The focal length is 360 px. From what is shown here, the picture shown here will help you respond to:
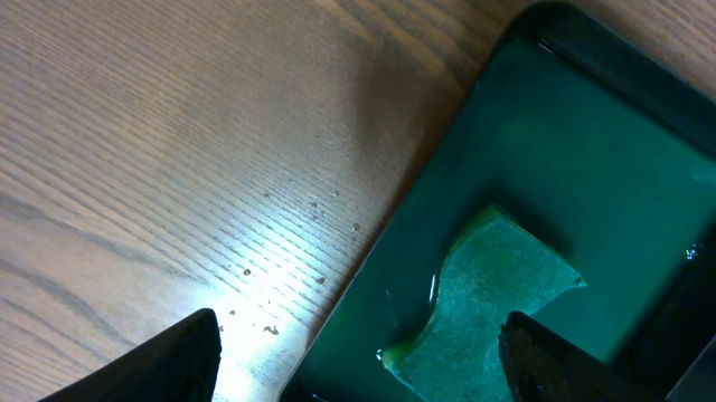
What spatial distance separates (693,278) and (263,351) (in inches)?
10.81

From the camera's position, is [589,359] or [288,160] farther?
[288,160]

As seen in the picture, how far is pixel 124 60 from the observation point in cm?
21.2

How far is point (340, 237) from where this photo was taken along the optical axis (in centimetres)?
22.8

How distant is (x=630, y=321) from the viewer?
0.765 feet

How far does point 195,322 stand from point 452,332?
162mm

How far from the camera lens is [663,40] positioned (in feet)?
0.683

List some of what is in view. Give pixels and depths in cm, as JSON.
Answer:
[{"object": "green sponge", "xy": [492, 290], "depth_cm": 20.4}]

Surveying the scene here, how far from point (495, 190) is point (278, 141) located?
0.135 m

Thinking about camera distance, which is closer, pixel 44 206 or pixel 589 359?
pixel 589 359

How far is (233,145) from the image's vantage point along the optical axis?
0.219 meters

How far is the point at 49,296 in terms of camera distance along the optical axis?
0.768ft

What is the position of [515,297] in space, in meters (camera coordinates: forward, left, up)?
(0.204, -0.087, -0.054)

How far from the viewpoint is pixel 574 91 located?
212 millimetres

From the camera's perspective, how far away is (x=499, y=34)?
20.8 cm

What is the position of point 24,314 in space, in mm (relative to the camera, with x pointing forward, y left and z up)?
(236, 221, -74)

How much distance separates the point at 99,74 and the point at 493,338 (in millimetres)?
278
